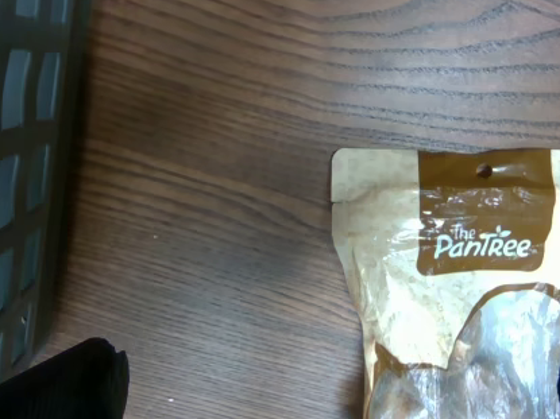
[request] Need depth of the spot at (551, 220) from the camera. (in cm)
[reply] 20.7 centimeters
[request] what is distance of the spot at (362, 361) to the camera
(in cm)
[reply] 25.5 centimeters
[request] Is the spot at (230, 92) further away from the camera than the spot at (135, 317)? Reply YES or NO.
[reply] NO
